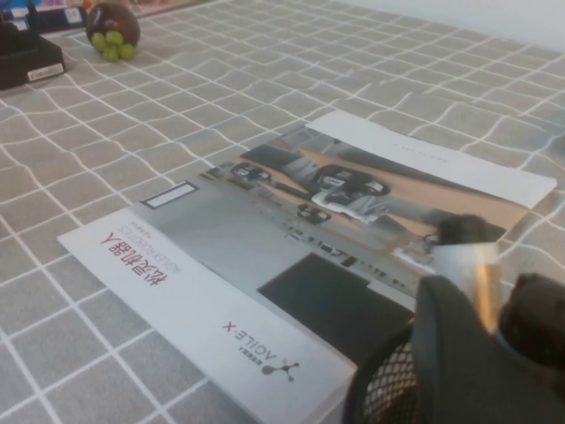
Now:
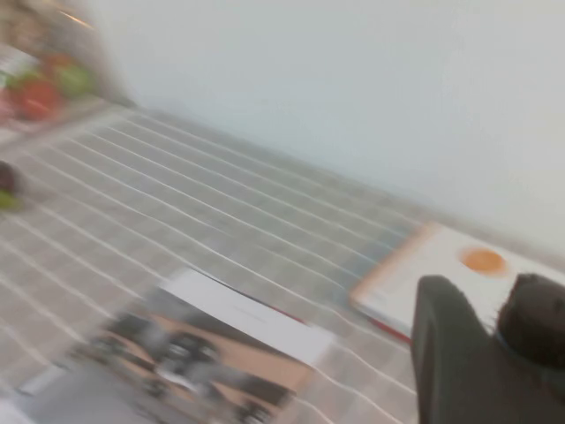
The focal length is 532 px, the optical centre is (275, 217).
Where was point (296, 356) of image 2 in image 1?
[502, 196]
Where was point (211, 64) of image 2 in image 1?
out of view
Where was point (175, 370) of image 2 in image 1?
[335, 200]
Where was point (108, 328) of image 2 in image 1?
[248, 158]
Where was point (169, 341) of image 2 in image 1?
[325, 174]
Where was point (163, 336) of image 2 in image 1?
[316, 169]
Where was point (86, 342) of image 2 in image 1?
[223, 169]
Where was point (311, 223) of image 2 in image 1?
[492, 81]
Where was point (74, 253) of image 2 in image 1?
[205, 97]
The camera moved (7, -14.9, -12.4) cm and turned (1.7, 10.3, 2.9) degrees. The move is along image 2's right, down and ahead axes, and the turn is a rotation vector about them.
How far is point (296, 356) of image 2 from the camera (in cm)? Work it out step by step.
Same point in image 1: (502, 196)
Lens distortion: small
Without the rotation = (502, 196) rotated by (-1.7, -10.3, -2.9) degrees = (395, 204)
Disparity in y = 204 − 356 = -152 px
Pixels from centre = 204 − 217 = -13 px
Depth = (focal length × move down − pixels from centre × move ahead) ÷ disparity = (532 × (-14.9) − (-13) × (-12.4)) ÷ (-152) = (-7926.8 − 161.2) ÷ (-152) = -8088 ÷ (-152) = 53.2 cm
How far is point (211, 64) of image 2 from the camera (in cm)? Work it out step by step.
Same point in image 1: out of view, so can't triangulate
Depth ≈ 88.9 cm
